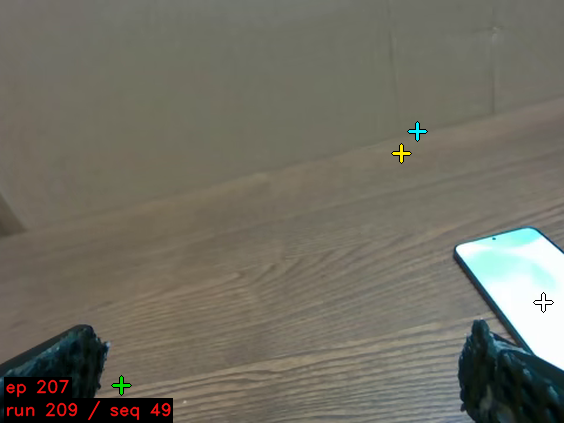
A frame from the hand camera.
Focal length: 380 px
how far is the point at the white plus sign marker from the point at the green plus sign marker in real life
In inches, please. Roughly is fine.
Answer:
14 inches
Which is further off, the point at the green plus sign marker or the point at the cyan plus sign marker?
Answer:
the point at the cyan plus sign marker
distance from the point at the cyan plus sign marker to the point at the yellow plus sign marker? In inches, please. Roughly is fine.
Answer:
3 inches
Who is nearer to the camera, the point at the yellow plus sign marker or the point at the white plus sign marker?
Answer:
the point at the white plus sign marker
